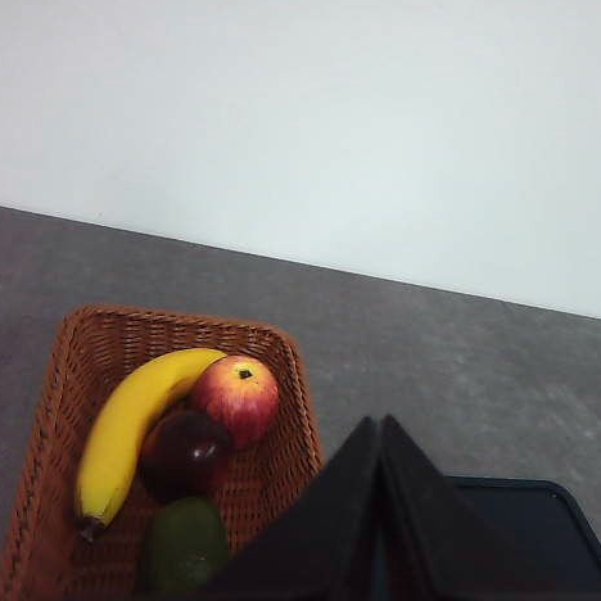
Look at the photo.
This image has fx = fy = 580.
Q1. Need to know the nearer one: the brown wicker basket or the banana.
A1. the banana

Q2. Test: the red apple width greater than 3.3 cm?
A2. yes

Q3. From where this photo was taken, how far away is the dark green avocado?
A3. 35.1 cm

Q4. From where this photo was taken, how far away is the maroon fruit?
A4. 40.8 cm

Q5. Please report the distance between the lens and the red apple.
A5. 45.4 cm

